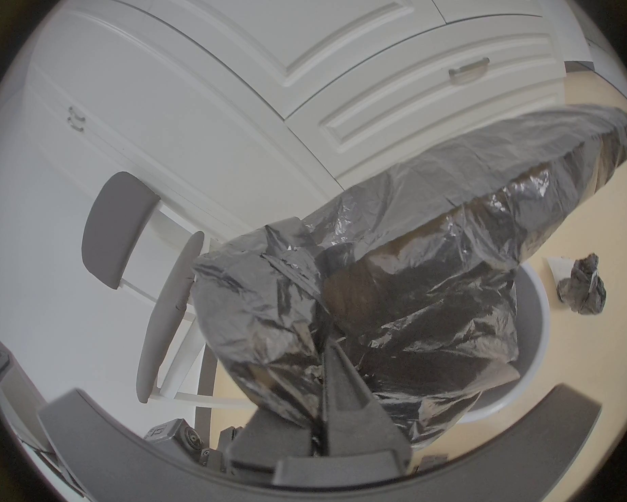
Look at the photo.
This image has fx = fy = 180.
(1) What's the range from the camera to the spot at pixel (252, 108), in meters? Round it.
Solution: 0.29 m
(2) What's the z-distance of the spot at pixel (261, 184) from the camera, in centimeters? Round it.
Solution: 46 cm
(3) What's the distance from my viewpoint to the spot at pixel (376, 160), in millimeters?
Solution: 385 mm
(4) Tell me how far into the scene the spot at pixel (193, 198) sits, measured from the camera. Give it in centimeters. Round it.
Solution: 49 cm
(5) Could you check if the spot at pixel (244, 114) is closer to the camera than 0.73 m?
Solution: Yes
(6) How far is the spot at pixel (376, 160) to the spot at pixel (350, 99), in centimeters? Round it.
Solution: 16 cm
